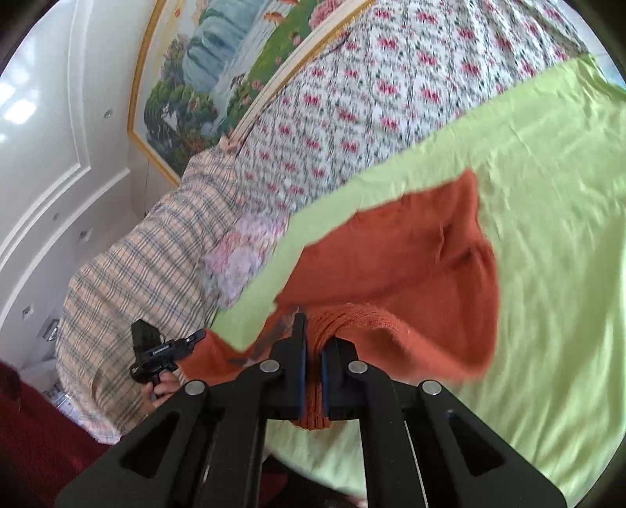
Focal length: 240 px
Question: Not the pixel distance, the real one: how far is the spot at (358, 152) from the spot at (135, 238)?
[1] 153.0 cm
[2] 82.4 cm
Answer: [2]

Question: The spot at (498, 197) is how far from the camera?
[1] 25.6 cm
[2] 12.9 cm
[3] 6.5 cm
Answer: [1]

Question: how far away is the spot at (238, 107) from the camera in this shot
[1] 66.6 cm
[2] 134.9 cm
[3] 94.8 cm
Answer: [3]

